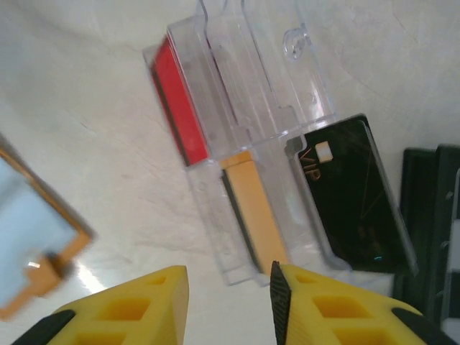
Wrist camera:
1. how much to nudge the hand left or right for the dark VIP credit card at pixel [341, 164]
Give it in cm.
6 cm to the right
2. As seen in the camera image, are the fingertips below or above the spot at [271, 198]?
below
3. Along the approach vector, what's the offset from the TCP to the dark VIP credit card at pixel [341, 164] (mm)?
about 73 mm
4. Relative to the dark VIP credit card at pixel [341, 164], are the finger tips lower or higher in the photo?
lower
